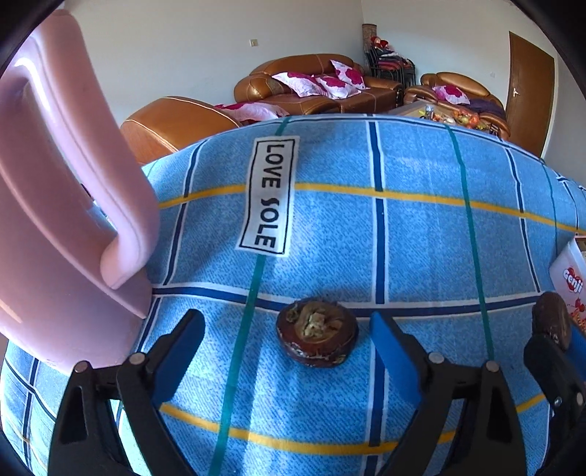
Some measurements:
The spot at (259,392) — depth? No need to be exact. about 0.10 m
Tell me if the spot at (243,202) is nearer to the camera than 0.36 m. yep
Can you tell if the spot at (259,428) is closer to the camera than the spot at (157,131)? yep
